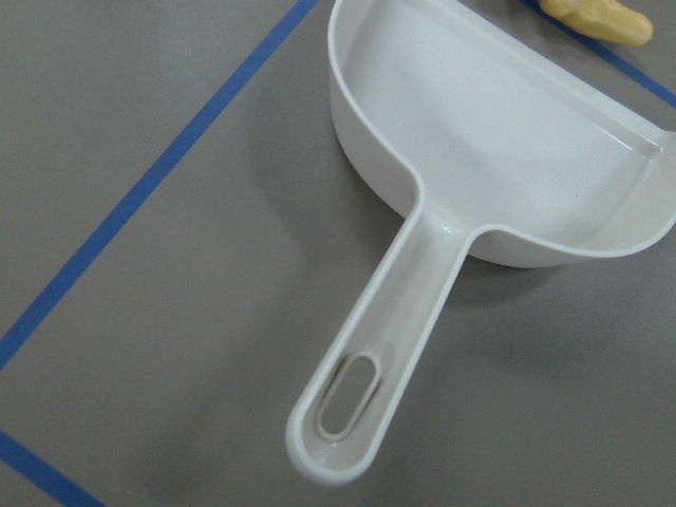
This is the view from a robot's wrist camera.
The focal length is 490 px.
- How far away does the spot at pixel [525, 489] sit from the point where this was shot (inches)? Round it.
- Around 10 in
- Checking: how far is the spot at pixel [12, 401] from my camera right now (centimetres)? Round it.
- Around 23 cm
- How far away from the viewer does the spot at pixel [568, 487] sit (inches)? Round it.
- Around 10 in
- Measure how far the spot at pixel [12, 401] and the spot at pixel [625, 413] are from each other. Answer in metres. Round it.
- Around 0.32 m
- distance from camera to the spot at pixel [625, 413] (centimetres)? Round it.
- Around 27 cm
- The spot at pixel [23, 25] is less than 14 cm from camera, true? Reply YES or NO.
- NO
